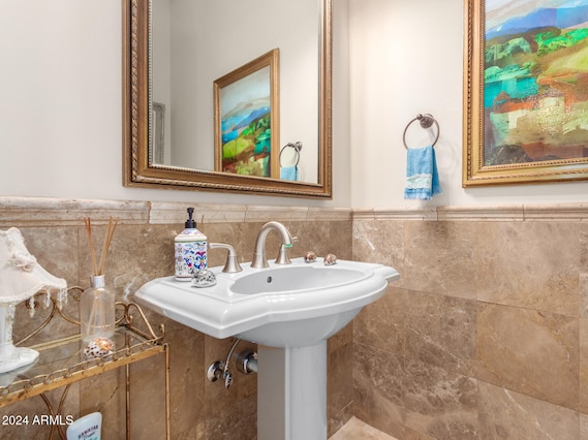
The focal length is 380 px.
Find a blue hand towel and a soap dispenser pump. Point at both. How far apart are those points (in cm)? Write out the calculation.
Blue hand towel: at (422, 174), depth ≈ 144.5 cm
Soap dispenser pump: at (189, 250), depth ≈ 99.3 cm
Difference in the image plane ≈ 76.8 cm
Depth difference = 144.5 - 99.3 = 45.2 cm
Distance = √(difference in the image plane² + depth difference²) = √(76.8² + 45.2²) = 89.1 cm
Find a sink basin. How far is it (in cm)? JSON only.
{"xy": [272, 300], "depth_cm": 80.5}
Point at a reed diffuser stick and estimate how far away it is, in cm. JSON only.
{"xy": [91, 243], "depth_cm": 86.7}
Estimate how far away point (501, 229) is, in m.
1.331
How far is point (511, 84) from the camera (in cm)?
131.5
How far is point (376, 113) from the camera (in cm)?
168.2
